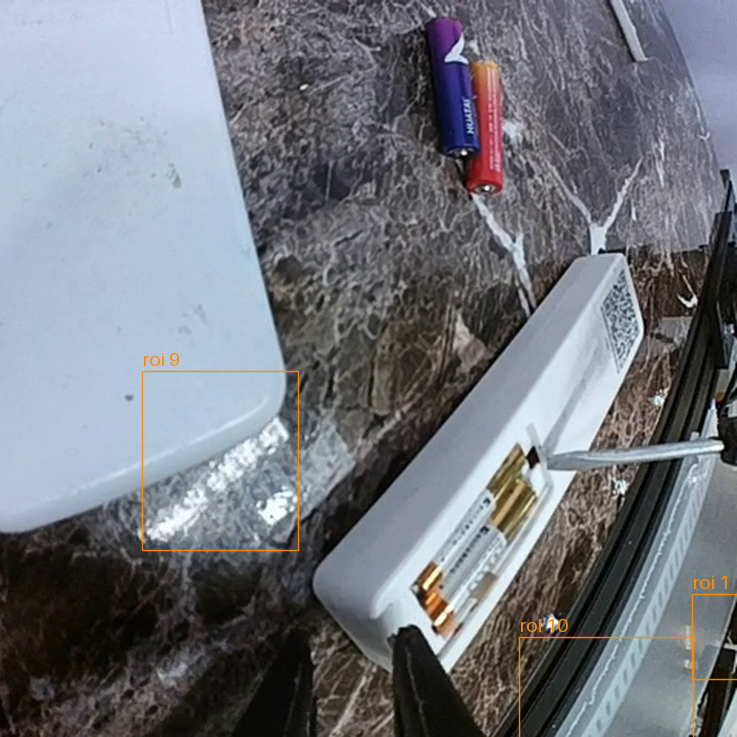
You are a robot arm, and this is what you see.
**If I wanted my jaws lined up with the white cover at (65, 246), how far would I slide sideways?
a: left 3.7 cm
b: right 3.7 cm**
a

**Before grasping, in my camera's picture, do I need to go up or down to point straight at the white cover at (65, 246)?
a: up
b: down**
a

